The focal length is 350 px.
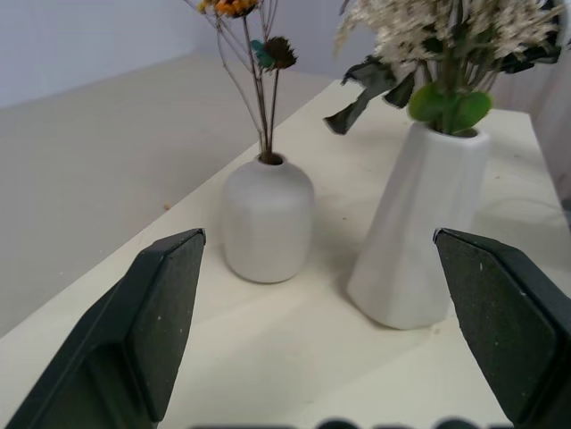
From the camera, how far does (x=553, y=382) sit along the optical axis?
0.199ft

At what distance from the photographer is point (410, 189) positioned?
0.688 ft

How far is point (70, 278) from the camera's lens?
282 millimetres

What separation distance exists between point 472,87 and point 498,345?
153 mm

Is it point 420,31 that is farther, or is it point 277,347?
point 277,347

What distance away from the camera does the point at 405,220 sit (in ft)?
0.714

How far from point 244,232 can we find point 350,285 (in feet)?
0.288

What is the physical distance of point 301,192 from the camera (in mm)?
255

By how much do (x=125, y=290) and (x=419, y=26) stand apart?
0.172 metres

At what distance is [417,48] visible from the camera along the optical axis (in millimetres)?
171

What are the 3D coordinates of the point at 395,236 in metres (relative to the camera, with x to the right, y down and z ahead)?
(0.070, 0.013, 0.223)

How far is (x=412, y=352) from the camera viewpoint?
244 mm

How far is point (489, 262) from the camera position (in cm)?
7.7

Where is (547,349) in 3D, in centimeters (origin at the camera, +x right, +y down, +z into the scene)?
(4.5, 2.3, 6.0)

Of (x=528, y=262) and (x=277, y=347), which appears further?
(x=277, y=347)

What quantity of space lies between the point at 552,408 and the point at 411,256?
0.556 feet

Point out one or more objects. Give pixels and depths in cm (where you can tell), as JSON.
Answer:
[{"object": "short round white vase", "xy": [268, 220], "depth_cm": 25.3}, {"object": "thin sprig", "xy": [259, 81]}]

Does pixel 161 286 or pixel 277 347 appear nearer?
pixel 161 286
